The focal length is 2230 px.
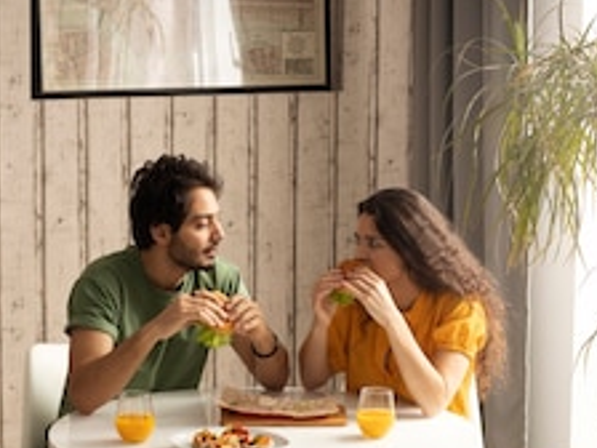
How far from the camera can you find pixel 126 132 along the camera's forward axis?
6.36 metres

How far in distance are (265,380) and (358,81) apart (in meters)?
1.52

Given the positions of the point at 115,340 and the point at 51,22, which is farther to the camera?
the point at 51,22

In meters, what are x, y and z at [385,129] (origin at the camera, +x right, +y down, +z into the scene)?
(0.25, -0.27, 6.46)

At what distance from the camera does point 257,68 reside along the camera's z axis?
21.3ft

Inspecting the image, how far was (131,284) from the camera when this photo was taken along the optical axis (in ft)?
17.0

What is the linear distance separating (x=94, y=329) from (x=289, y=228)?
1622 millimetres

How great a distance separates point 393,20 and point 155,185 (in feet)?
5.06

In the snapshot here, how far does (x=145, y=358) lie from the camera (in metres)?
5.12

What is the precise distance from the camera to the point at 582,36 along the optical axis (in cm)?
544

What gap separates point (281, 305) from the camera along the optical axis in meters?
6.65

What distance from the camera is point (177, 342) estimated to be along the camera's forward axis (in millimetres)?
5297

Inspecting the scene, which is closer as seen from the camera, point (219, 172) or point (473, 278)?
point (473, 278)

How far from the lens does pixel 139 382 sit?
5247mm

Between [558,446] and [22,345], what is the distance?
1.52 metres

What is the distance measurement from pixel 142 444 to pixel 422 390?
25.9 inches

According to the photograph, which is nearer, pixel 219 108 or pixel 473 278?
pixel 473 278

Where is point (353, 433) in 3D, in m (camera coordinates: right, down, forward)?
(0.12, 0.46, 4.91)

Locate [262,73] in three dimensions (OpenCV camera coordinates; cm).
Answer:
(-10, -44, 651)

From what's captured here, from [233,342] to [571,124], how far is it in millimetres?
962

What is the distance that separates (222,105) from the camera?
255 inches
